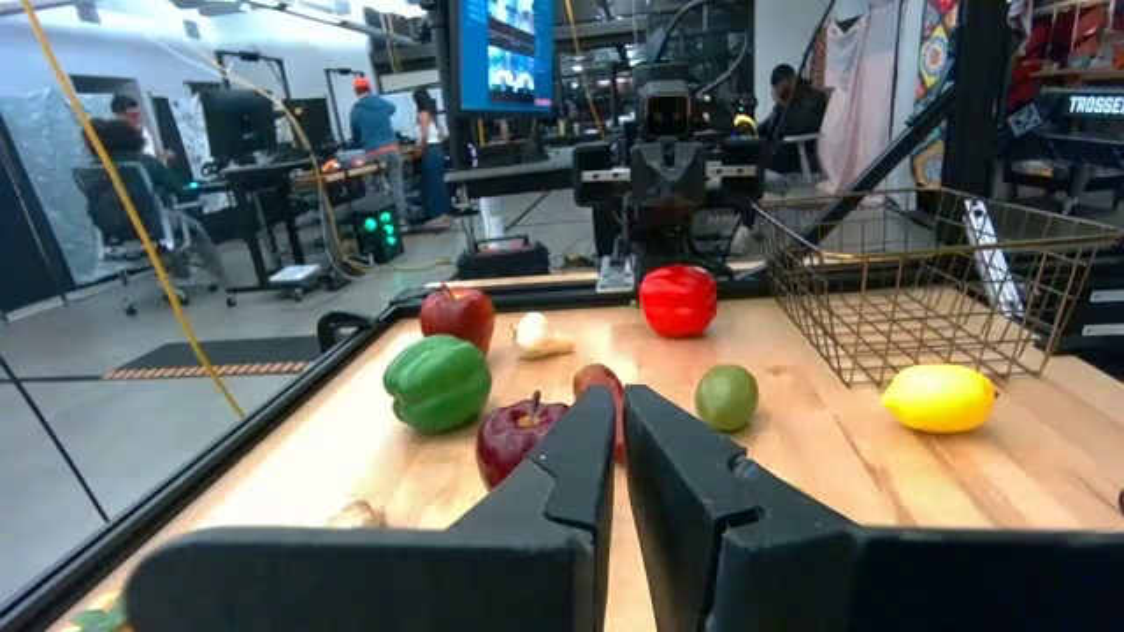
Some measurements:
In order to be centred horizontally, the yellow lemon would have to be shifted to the left.
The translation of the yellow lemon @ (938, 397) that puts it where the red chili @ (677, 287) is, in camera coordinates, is 144 millimetres to the left, 93 millimetres up and 229 millimetres forward.
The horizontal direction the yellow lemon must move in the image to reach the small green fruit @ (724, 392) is left.
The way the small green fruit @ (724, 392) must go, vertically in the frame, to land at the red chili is up.
